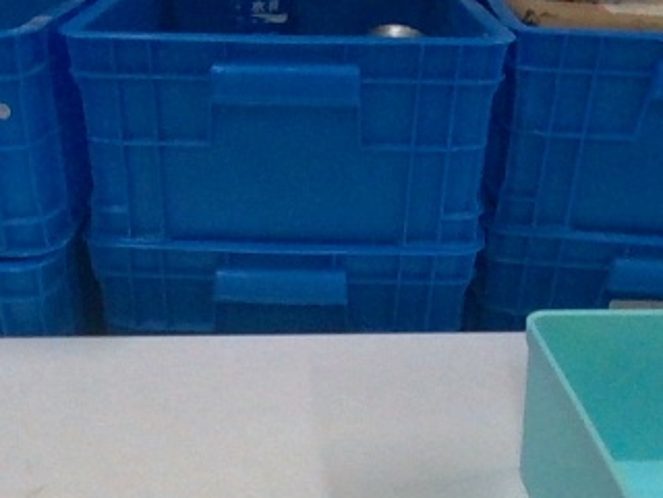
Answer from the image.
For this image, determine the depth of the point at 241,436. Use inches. Around 20.1 in.
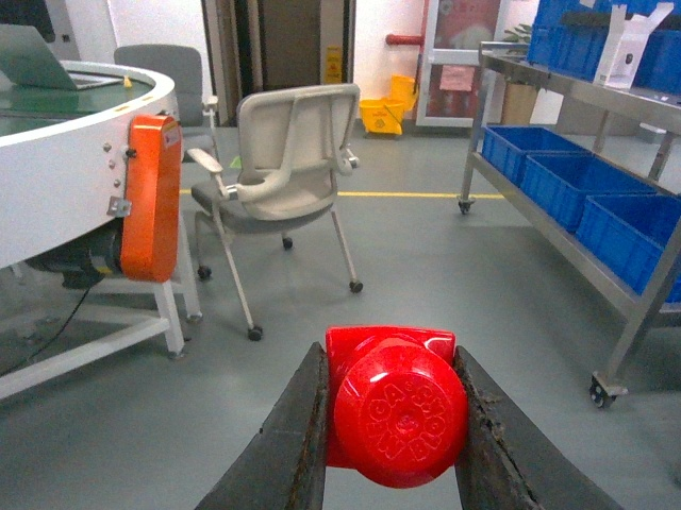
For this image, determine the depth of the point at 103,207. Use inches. Around 41.1 in.
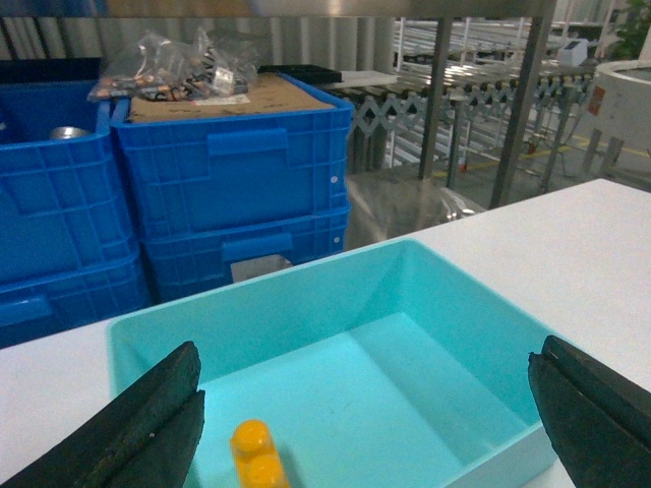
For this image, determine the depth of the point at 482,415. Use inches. Around 14.7 in.
